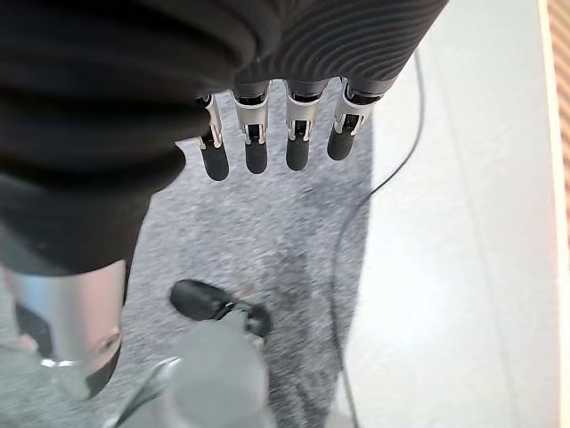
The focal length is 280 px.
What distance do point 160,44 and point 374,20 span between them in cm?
6.0

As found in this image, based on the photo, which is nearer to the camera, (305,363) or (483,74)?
(305,363)

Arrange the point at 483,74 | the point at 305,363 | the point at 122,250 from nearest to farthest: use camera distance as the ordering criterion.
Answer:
the point at 122,250
the point at 305,363
the point at 483,74

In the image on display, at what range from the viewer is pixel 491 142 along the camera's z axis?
0.65 meters

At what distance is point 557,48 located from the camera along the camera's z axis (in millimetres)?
722

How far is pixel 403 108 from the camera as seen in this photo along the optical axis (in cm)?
66.7

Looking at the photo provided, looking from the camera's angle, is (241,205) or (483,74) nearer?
(241,205)

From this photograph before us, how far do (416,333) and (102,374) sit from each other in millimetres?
597

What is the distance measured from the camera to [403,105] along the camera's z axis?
66.8 centimetres

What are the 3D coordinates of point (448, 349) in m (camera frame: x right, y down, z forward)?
(0.340, 0.234, 0.553)

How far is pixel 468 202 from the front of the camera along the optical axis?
620mm

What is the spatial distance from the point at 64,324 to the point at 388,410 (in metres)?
0.63

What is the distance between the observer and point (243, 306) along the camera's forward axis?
1.722ft

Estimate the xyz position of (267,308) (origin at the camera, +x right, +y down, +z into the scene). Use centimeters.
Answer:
(-1.1, 15.6, 55.1)

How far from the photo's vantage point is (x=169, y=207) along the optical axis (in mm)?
581

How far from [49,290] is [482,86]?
916 millimetres

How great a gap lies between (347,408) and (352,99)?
57.2 cm

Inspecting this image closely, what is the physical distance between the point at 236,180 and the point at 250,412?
0.46m

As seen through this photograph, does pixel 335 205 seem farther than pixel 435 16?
Yes

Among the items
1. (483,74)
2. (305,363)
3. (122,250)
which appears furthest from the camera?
(483,74)

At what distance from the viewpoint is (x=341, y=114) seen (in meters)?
0.16

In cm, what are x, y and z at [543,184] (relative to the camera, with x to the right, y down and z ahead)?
(60.7, -10.2, 63.4)

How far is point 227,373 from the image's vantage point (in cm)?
22.6
